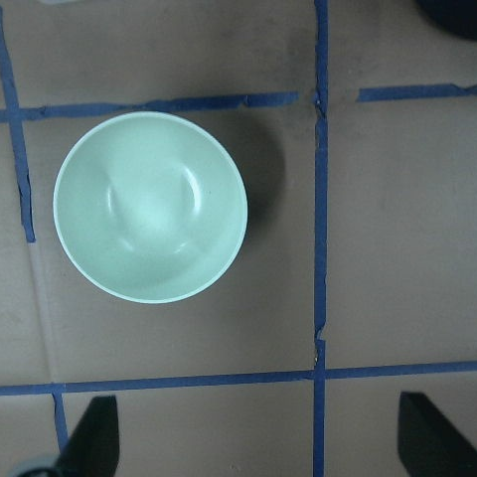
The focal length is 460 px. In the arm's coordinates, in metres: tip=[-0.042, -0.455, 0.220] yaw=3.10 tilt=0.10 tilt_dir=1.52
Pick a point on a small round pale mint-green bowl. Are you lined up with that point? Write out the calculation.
Small round pale mint-green bowl: at (150, 194)
Going straight down, the gripper lands at: (237, 255)
Error right in the picture ≈ -0.068 m
Error up in the picture ≈ 0.053 m
Picture right, in the arm's axes = (cos(yaw), sin(yaw)) = (cos(3.10), sin(3.10)) = (-0.999, 0.042)
Picture up, in the arm's axes = (-sin(yaw), cos(yaw)) = (-0.042, -0.999)
Move = error right × picture right + error up × picture up = -0.068 × (-0.999, 0.042) + 0.053 × (-0.042, -0.999) = (0.066, -0.056) m
Goal = tip + move = (-0.042, -0.455) + (0.066, -0.056) = (0.024, -0.511) m
Distance to move = √(0.066² + (-0.056)²) = 0.087 m
Lined up (within 0.02 m)? 0.087 ≥ 0.02, so no
